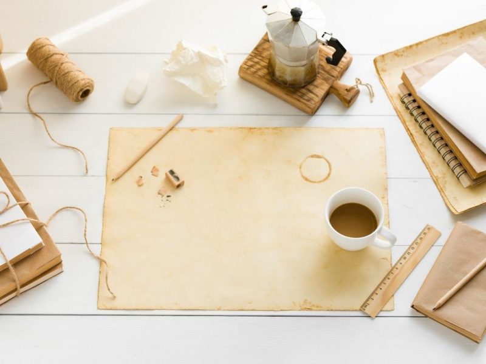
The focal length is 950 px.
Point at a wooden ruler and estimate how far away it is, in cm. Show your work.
Location: (400, 271)
Edges: (367, 312), (435, 229)
Size in the image = √((435 - 367)² + (312 - 229)²) = 107 px
Actual size ≈ 15.6 cm
Depth = focal length × actual size / size in the image = 950 × 15.6 / 107 = 138.5 cm
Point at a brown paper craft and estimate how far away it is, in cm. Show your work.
Location: (239, 220)
Edges: (102, 232), (387, 205)
Size in the image = √((387 - 102)² + (232 - 205)²) = 286 px
Actual size ≈ 42.2 cm
Depth = focal length × actual size / size in the image = 950 × 42.2 / 286 = 140.2 cm
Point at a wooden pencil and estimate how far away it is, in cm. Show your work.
Location: (147, 147)
Edges: (112, 181), (182, 114)
Size in the image = √((182 - 112)² + (181 - 114)²) = 97 px
Actual size ≈ 14.7 cm
Depth = focal length × actual size / size in the image = 950 × 14.7 / 97 = 144.0 cm
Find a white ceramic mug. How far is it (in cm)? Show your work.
Location: (370, 204)
Edges: (335, 193), (384, 248)
Size in the image = √((384 - 335)² + (248 - 193)²) = 74 px
Actual size ≈ 10.4 cm
Depth = focal length × actual size / size in the image = 950 × 10.4 / 74 = 133.5 cm
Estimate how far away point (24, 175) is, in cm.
144.4
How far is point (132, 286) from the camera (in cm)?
137.0
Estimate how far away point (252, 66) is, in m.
1.502
